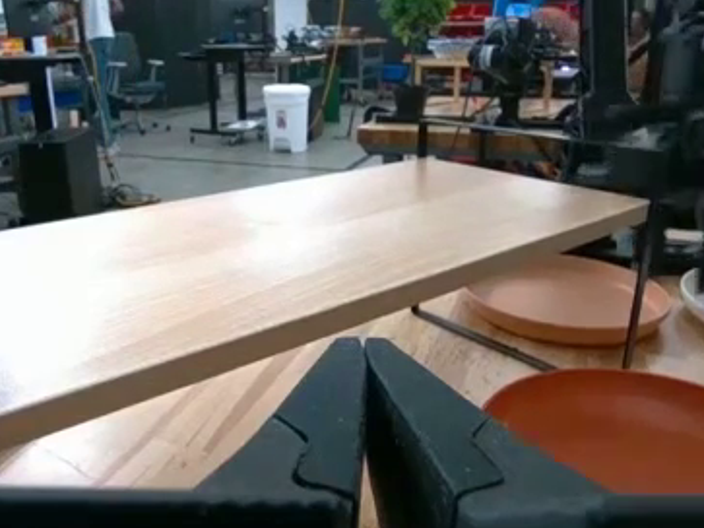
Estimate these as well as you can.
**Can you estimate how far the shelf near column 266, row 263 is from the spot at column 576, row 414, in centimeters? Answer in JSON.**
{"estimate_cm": 23.9}

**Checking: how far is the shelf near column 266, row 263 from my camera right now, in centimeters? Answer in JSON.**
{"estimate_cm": 31.0}

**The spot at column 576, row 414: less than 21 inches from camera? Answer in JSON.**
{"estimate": true}

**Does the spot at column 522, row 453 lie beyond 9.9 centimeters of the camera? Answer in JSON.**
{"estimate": false}

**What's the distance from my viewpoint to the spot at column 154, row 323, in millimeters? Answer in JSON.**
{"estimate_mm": 246}

